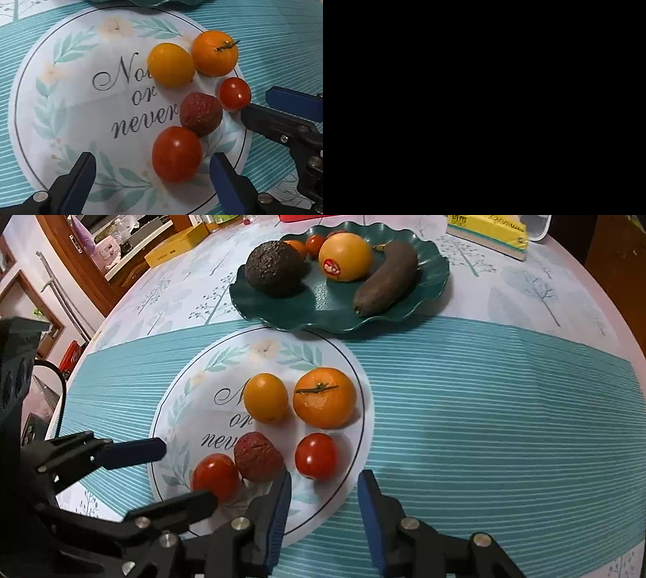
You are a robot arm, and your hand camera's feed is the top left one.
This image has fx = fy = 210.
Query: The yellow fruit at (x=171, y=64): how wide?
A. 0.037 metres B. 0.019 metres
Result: A
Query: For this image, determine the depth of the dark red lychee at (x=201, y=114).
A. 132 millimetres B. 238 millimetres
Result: A
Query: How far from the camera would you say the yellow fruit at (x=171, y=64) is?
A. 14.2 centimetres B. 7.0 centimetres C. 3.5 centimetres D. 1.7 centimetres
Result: A
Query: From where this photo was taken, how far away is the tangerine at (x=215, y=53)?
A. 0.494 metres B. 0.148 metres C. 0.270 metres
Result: B
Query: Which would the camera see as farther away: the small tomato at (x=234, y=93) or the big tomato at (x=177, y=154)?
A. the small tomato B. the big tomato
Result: A
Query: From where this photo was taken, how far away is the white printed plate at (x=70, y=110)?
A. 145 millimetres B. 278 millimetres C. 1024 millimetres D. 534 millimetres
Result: A
